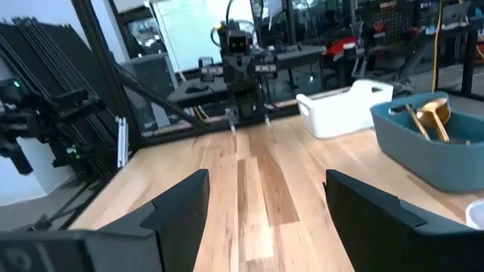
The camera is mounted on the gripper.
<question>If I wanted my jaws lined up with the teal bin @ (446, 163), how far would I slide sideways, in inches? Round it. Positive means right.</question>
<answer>9</answer>
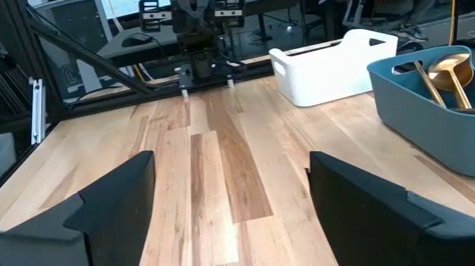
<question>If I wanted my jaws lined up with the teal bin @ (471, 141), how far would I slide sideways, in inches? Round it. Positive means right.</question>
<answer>9</answer>
